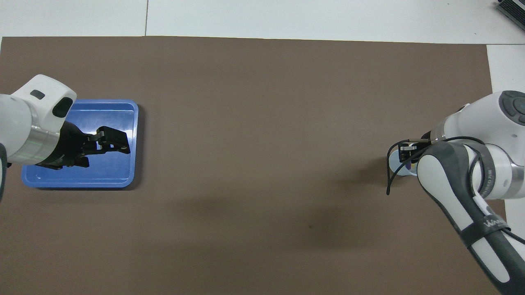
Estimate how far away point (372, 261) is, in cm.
83.7
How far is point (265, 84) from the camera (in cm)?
91.9
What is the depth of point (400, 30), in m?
0.943
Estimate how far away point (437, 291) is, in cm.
82.4
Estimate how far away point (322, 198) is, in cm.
85.9
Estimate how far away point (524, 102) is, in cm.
44.3
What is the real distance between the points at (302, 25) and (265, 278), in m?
0.811
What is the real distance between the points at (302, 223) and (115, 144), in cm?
56.8
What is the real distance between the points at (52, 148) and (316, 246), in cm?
70.5
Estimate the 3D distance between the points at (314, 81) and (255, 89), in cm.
19.6
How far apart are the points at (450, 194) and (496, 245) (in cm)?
8.8
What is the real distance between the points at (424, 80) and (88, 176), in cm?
111.1
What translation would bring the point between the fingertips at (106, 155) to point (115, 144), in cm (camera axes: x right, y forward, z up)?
5.8, -7.4, 2.2
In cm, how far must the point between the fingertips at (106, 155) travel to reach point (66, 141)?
15.3
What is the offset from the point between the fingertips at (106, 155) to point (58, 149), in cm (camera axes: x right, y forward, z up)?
1.6, -16.0, 1.3
